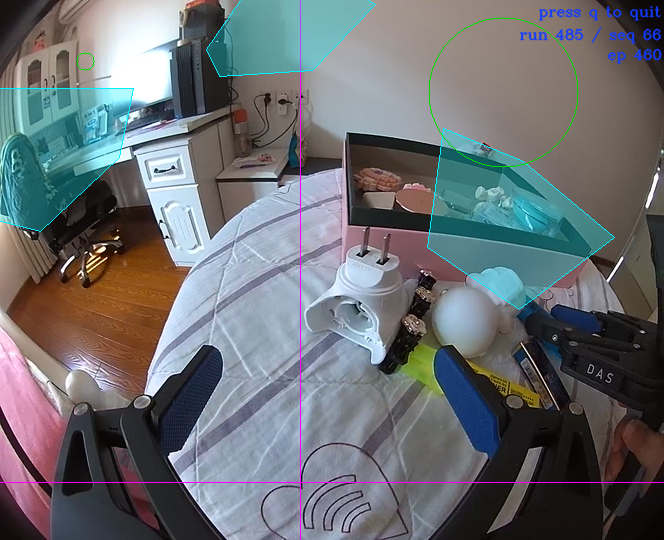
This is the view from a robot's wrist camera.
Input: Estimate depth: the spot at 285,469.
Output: Approximately 10 centimetres
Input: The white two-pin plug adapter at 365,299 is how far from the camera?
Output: Approximately 13 centimetres
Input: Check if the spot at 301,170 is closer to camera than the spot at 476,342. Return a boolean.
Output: False
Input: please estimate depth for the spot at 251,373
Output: Approximately 13 centimetres
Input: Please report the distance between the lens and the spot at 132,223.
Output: Approximately 154 centimetres
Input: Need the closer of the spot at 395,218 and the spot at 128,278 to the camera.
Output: The spot at 395,218
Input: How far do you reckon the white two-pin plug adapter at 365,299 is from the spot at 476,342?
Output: Approximately 7 centimetres
